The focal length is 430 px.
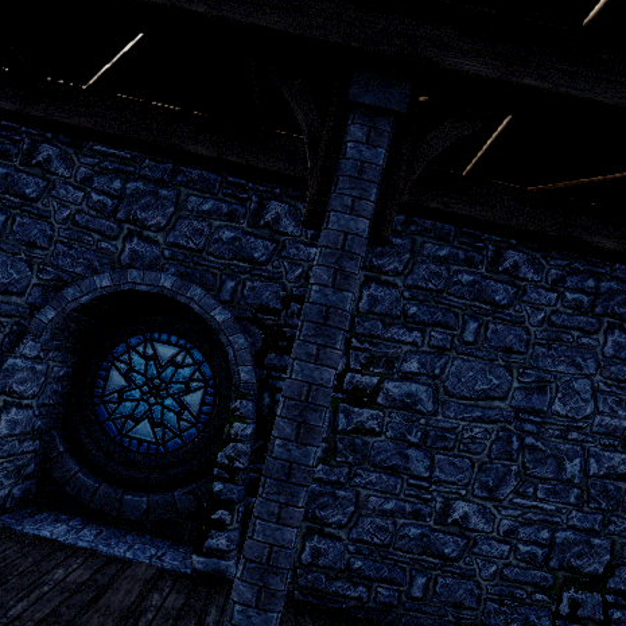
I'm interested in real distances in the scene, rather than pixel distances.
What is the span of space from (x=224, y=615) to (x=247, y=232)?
4997 mm

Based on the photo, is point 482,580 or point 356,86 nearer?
point 356,86

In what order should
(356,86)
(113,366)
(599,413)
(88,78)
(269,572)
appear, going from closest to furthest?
(269,572) < (356,86) < (88,78) < (599,413) < (113,366)

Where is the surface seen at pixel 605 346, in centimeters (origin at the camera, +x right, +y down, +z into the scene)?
(413, 51, 636)

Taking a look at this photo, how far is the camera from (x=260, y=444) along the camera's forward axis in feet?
19.1

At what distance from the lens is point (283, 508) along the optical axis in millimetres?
3093

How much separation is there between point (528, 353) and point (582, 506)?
220 cm

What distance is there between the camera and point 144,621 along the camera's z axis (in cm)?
421

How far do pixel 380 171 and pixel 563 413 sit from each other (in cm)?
464

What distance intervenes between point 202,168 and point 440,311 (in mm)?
4074

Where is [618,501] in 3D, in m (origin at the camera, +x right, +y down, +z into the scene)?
(4.17, 2.60, 5.96)

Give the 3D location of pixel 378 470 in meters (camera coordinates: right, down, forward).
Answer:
(0.90, 2.19, 5.85)

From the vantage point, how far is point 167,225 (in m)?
6.32

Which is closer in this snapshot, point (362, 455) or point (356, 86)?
point (356, 86)

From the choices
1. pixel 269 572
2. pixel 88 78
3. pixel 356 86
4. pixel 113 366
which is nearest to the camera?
pixel 269 572

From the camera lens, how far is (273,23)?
11.7 ft

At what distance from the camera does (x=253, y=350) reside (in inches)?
238

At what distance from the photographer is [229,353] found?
19.4 ft

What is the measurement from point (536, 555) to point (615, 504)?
4.30 feet

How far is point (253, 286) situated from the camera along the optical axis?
245 inches

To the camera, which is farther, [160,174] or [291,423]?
[160,174]

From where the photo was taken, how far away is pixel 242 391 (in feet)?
19.2

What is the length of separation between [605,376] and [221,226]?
5870 mm
